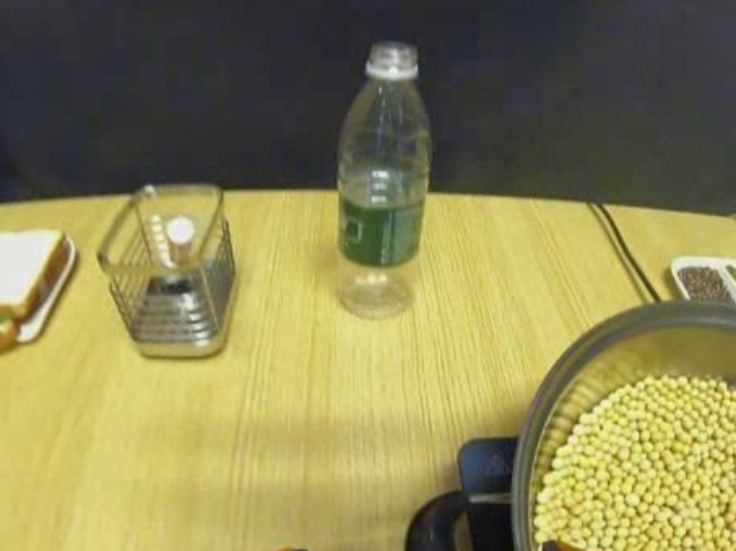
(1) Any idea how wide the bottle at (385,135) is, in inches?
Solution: about 2 inches
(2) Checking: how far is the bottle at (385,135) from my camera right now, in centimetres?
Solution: about 30 centimetres
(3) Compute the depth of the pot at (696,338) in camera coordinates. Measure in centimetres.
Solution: about 28 centimetres
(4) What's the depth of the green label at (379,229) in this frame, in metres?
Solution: about 0.34 metres
